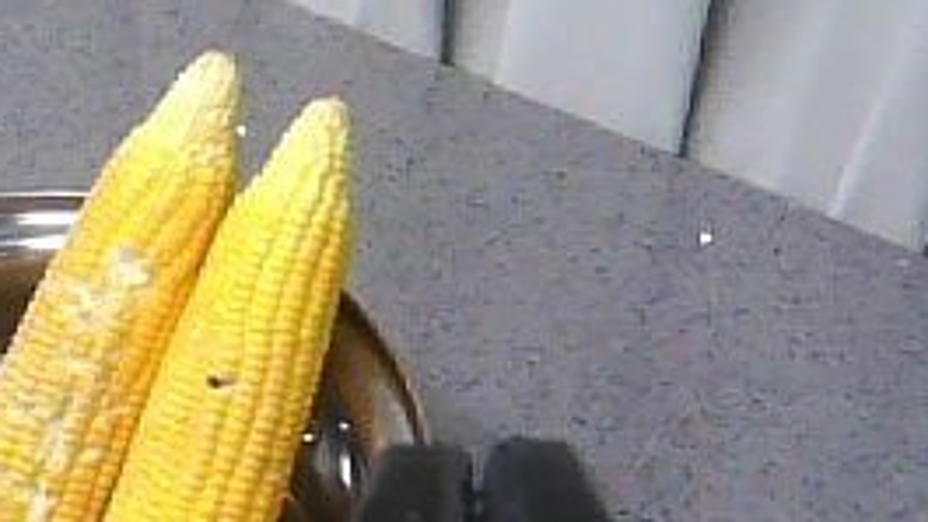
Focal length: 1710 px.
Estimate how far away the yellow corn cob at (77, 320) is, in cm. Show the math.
Real size ≈ 4.4 cm
Opposite edges: (31, 302), (161, 353)
Size in the image = √((161 - 31)² + (353 - 302)²) = 140 px
Distance from the camera = focal length · real size / size in the image = 1710 · 4.4 / 140 = 53.7 cm
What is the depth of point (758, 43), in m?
0.79
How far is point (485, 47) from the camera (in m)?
0.86
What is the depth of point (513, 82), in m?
0.86
